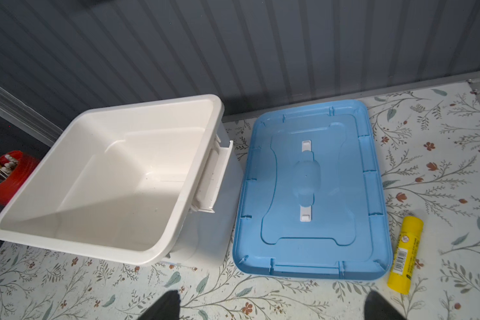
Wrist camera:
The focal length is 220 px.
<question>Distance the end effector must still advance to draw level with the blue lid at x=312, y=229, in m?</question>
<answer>0.222 metres.</answer>
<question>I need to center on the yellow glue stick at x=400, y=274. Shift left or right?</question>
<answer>Right.</answer>
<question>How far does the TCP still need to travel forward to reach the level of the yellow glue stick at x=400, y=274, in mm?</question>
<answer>133 millimetres.</answer>
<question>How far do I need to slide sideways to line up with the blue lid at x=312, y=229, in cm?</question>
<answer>Right: 7.0 centimetres.</answer>
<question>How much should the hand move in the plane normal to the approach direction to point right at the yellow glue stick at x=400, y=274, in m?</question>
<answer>Right: 0.168 metres and down: 0.140 metres.</answer>
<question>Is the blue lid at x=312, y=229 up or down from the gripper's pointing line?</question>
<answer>Down.</answer>
